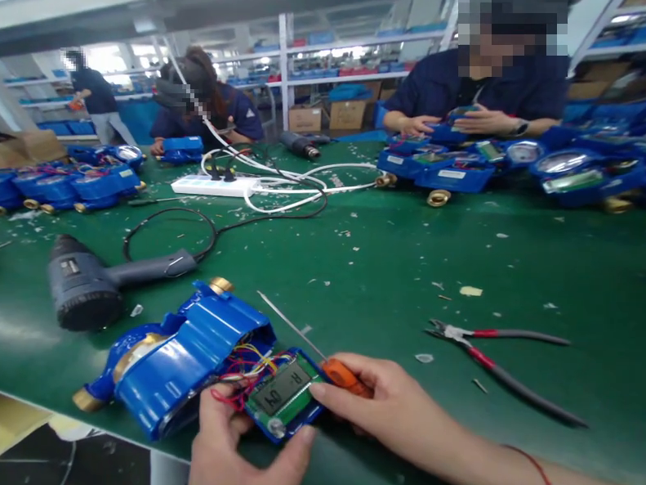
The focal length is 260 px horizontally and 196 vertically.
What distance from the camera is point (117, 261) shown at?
1.238 feet

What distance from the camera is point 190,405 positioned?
0.188m

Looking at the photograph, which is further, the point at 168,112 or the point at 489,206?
the point at 168,112

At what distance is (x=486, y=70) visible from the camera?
898 mm

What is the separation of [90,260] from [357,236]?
441 millimetres

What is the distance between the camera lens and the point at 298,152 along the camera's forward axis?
0.891 meters

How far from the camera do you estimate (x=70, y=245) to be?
0.339 metres

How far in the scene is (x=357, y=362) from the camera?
0.774ft

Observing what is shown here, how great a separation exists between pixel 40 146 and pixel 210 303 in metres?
0.966

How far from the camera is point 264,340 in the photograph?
0.949ft

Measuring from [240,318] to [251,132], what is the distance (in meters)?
1.144

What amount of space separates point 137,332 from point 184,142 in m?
0.877

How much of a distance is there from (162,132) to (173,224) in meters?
0.908

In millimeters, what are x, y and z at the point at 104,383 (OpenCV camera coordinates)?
(-198, 173, 202)

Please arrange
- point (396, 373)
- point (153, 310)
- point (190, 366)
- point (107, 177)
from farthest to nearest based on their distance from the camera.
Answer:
1. point (107, 177)
2. point (153, 310)
3. point (396, 373)
4. point (190, 366)

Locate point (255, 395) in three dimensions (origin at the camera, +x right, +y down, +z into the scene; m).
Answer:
(-0.054, 0.158, 0.202)

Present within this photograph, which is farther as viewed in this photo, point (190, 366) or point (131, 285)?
point (131, 285)

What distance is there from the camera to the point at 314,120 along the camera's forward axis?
4.053m

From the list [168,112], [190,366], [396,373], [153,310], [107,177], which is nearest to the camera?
[190,366]

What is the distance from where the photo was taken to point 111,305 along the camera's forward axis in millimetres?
272

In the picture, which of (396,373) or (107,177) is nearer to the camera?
(396,373)

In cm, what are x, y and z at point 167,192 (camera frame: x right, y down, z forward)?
(-44.3, -19.2, 65.4)

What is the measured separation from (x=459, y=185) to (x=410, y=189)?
0.129 m
